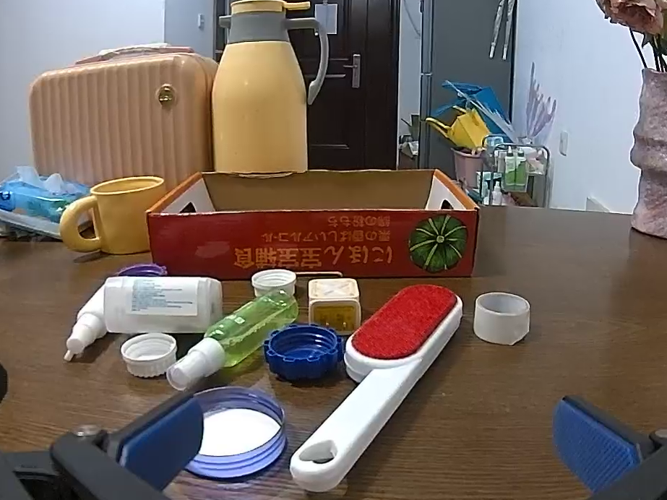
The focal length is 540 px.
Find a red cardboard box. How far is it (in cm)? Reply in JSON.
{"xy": [360, 225], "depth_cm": 51.7}
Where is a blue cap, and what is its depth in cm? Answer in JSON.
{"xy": [300, 352], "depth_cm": 38.3}
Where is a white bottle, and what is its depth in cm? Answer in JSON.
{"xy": [139, 303], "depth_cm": 36.9}
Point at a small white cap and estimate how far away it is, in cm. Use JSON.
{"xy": [147, 355], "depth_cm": 35.6}
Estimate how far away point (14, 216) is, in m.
0.63
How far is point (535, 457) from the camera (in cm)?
28.6
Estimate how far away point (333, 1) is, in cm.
447.8
